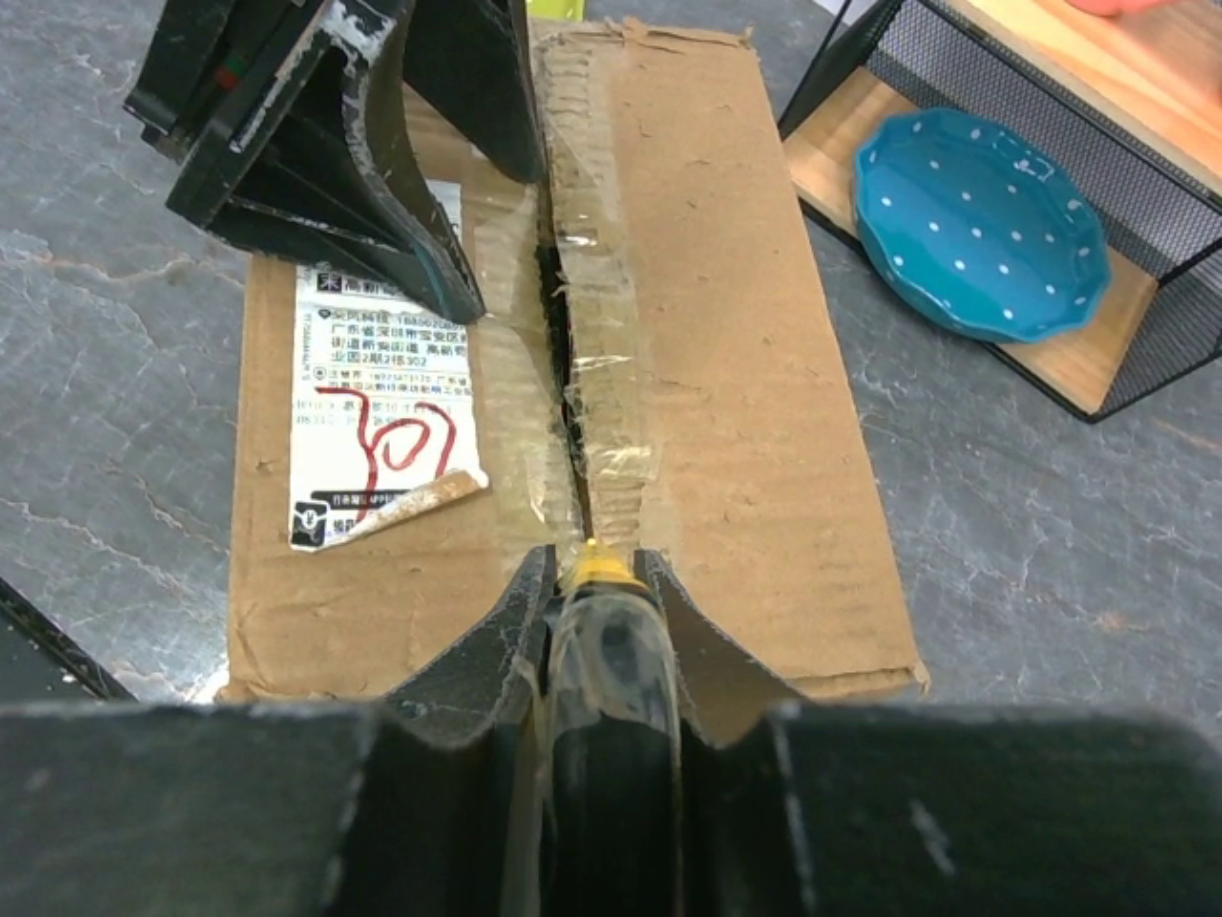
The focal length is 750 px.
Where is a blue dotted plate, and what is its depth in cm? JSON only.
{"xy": [978, 228], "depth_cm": 53.1}
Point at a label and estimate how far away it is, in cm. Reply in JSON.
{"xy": [384, 405], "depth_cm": 21.3}
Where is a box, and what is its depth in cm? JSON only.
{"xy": [728, 463], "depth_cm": 22.5}
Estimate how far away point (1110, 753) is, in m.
0.033
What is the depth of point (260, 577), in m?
0.186
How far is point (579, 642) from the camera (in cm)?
8.3
